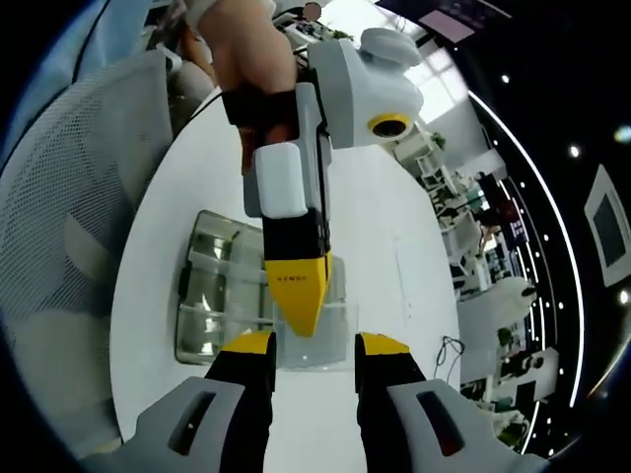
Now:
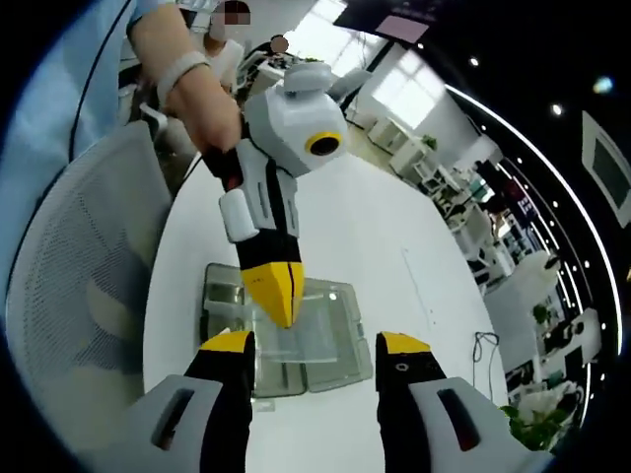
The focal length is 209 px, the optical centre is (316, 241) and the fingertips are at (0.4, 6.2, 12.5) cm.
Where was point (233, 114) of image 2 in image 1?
[286, 53]
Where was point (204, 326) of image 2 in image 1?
[185, 279]
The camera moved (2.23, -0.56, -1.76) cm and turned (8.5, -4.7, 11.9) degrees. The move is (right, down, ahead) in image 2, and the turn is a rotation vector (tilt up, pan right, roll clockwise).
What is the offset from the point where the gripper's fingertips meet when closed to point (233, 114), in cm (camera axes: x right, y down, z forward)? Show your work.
Match in image 1: (286, 53)
Lens distortion: too large to triangulate
Depth ≈ 13.6 cm
Right of the camera ≈ -6.7 cm
Down from the camera ≈ -10.2 cm
From the fingertips = (right, down, depth) - fingertips = (-6.7, -10.2, 13.6) - (0.4, 6.2, 12.5) = (-7.1, -16.4, 1.1) cm
If I closed now, would that point be between the fingertips? no
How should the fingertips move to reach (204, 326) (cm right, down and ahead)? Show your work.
Match in image 1: (185, 279)
Lens distortion: too large to triangulate
Depth ≈ 19.2 cm
Right of the camera ≈ -12.2 cm
Down from the camera ≈ 9.4 cm
From the fingertips = (right, down, depth) - fingertips = (-12.2, 9.4, 19.2) - (0.4, 6.2, 12.5) = (-12.6, 3.2, 6.7) cm
If I closed now, would that point be between the fingertips? no
